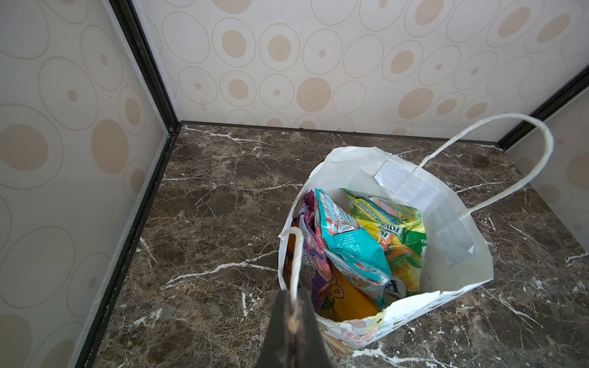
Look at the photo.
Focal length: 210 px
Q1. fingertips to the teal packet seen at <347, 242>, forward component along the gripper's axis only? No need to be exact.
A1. Around 12 centimeters.

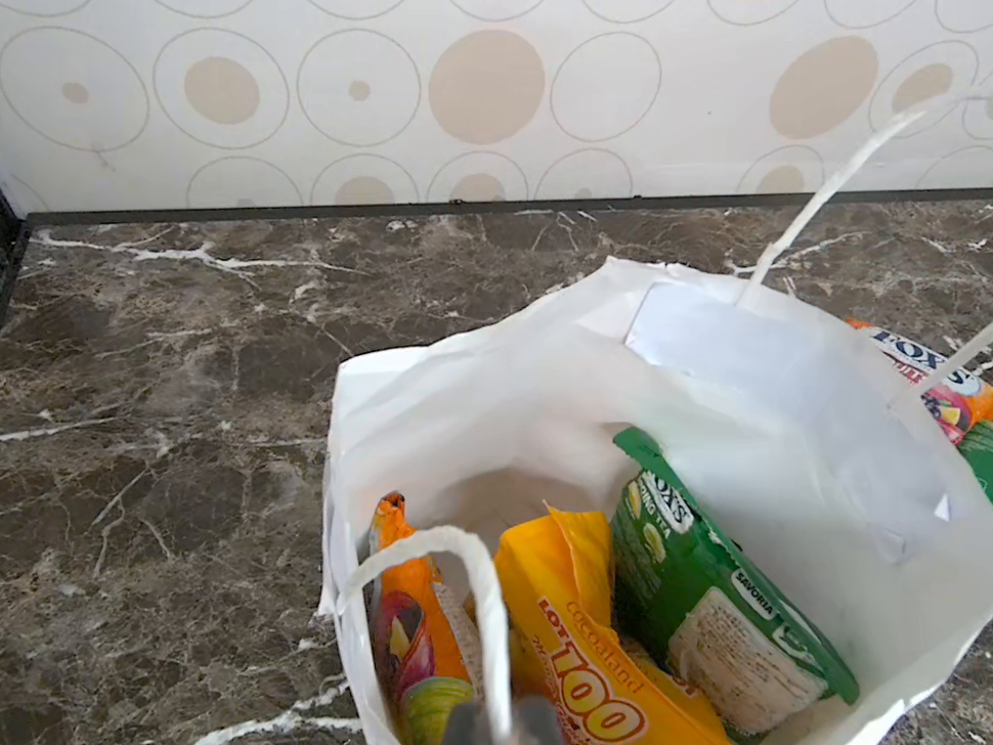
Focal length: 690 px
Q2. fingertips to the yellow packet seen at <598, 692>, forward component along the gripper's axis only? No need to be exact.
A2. Around 14 centimeters.

